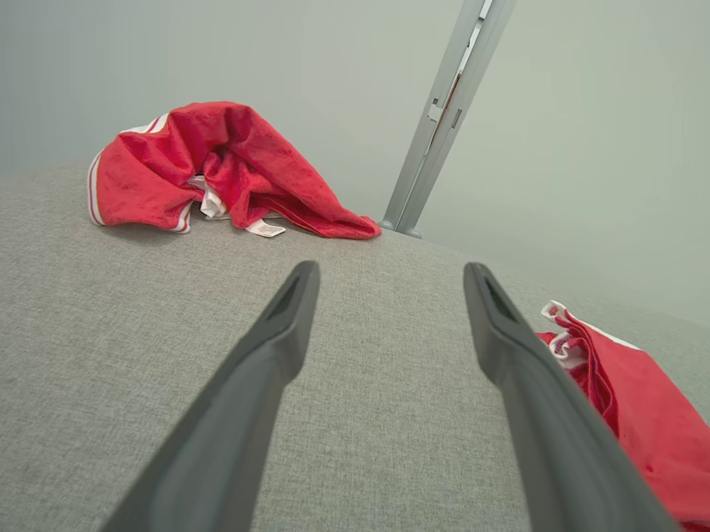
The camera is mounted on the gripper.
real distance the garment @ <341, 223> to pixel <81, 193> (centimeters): 24.2
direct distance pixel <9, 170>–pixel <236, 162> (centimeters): 73.8
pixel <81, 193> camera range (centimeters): 33.8
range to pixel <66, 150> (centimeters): 73.3
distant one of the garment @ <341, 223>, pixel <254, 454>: garment @ <341, 223>
